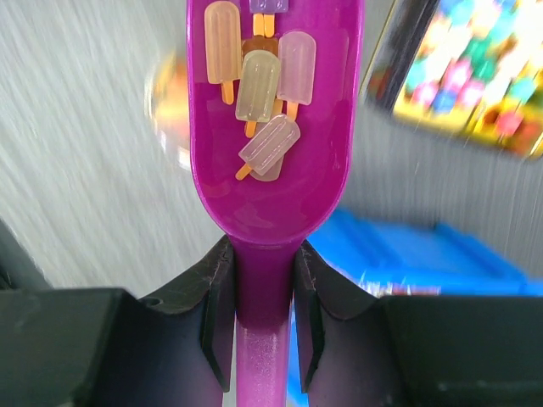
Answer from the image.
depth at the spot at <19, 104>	0.233 m
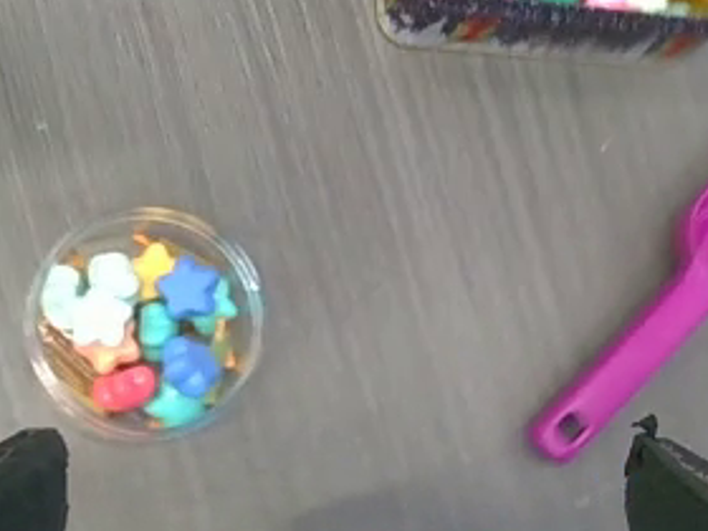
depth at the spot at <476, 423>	0.443 m
